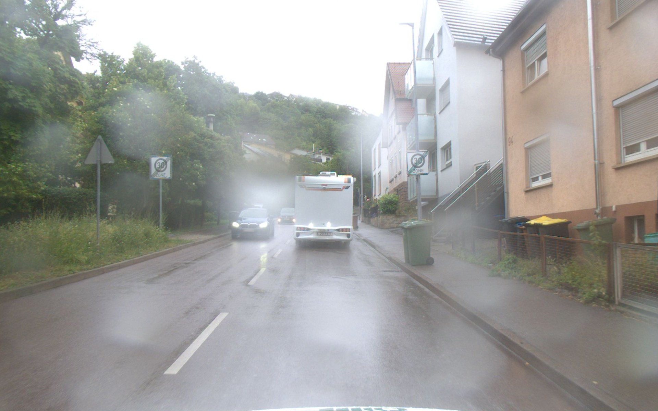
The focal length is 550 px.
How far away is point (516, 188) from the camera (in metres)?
17.4

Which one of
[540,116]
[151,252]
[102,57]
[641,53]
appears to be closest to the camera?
[641,53]

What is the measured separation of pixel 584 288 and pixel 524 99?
9687mm

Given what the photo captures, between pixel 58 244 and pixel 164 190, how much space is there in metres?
14.4

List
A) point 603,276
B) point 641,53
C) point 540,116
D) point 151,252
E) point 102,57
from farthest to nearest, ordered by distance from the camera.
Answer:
1. point 151,252
2. point 540,116
3. point 102,57
4. point 641,53
5. point 603,276

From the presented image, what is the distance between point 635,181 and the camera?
1094 centimetres

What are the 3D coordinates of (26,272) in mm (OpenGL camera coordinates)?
(-5982, -1301, -10757)

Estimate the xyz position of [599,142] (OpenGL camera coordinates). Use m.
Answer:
(5.72, 1.24, -11.95)

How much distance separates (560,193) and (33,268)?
12.4m

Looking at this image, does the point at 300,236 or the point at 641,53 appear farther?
the point at 300,236

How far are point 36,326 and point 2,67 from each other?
16.6 feet

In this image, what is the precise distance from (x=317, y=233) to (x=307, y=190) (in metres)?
1.55

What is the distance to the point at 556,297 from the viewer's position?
8.64 meters

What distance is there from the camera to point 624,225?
37.2ft

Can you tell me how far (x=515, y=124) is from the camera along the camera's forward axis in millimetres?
17300

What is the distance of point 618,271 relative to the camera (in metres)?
7.48

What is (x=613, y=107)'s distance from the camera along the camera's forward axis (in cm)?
1169

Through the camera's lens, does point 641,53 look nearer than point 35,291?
No

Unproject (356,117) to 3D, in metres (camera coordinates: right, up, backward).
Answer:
(0.83, 3.07, -20.98)

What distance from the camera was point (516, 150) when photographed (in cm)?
1737

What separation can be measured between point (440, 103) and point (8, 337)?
23.9 metres

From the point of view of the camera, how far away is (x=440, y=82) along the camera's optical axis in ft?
90.5
